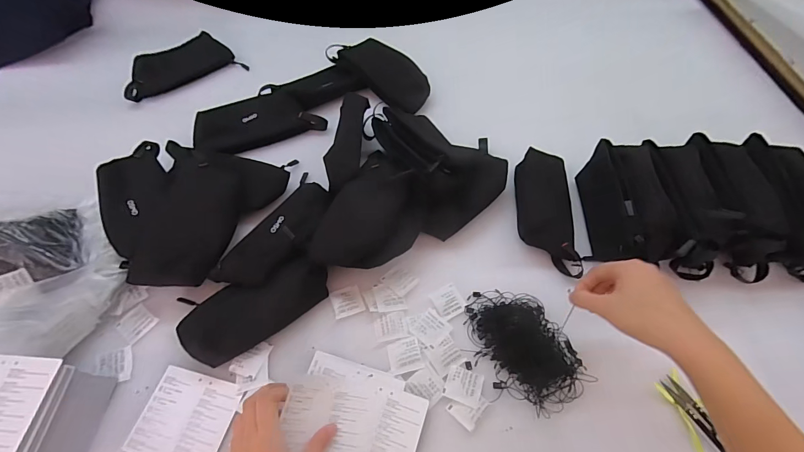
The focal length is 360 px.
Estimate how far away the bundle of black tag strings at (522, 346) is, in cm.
44.2
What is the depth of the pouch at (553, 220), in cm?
55.2
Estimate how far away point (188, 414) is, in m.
0.401
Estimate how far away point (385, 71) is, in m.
0.682
